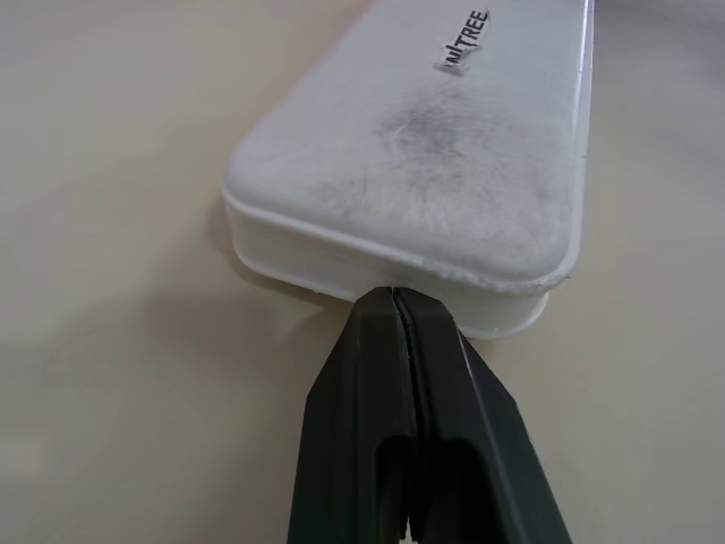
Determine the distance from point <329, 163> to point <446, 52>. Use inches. 2.5 in
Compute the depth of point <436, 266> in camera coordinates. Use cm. 9.1 cm
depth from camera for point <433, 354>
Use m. 0.067 m
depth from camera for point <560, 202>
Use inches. 3.8 in
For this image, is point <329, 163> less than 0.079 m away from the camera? no
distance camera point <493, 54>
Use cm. 13.6 cm
